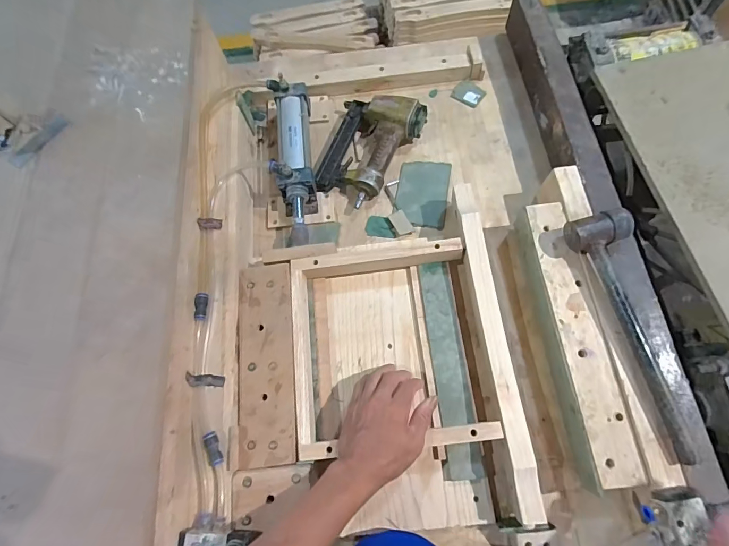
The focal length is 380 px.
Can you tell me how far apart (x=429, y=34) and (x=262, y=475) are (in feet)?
4.972

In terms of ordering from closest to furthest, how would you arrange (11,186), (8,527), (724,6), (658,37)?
(8,527) < (11,186) < (658,37) < (724,6)

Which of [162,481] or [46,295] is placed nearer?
[162,481]

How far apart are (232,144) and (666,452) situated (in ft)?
2.534

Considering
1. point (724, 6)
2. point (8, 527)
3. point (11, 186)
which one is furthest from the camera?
point (724, 6)

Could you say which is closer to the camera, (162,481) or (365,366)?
(162,481)

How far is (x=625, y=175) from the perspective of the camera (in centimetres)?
78.1

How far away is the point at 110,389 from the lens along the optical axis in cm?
47.5

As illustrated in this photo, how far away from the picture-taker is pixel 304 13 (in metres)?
1.650

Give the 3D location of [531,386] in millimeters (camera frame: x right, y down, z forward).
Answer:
(257, 175, 587)

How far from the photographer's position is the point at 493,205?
69.3 cm

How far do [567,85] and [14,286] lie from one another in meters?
0.924

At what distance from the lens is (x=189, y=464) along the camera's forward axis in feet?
1.605

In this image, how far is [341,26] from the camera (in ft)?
5.194

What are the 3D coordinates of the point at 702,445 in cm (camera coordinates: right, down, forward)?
(41.5, 21.3, 46.8)

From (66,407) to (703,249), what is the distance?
2.816 ft

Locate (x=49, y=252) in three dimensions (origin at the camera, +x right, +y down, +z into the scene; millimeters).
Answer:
(-444, -29, 537)

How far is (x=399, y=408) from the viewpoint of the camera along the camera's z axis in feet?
1.556

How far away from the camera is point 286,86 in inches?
27.37

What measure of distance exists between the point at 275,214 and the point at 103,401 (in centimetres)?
38.7

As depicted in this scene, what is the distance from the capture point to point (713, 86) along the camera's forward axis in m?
0.616

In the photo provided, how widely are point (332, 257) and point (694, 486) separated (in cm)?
54.8

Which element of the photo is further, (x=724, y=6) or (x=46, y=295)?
(x=724, y=6)
